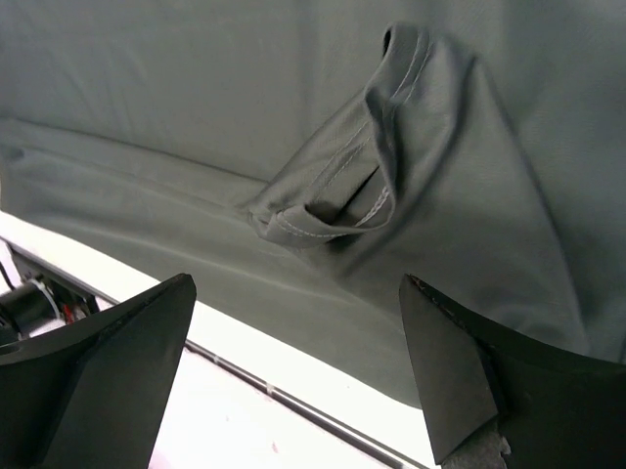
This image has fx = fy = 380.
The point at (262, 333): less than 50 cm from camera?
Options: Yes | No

Yes

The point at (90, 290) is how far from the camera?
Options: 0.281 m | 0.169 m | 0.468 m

0.468 m

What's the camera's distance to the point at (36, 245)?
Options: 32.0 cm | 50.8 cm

50.8 cm

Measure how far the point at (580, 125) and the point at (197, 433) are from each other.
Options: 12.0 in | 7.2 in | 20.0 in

20.0 in

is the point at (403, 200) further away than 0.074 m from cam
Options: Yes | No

Yes

